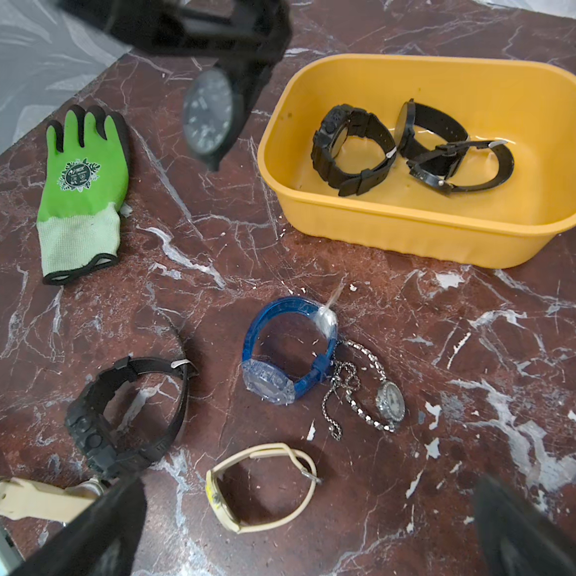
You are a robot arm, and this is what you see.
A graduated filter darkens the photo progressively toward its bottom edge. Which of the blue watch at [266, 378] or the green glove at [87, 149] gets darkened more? the blue watch
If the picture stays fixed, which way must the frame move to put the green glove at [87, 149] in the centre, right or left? left
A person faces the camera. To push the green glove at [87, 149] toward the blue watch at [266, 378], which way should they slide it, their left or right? left
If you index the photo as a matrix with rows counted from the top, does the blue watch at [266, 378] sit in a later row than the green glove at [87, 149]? yes
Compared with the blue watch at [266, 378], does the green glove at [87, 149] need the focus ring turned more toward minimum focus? no
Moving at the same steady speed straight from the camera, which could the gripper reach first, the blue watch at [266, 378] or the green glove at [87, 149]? the blue watch
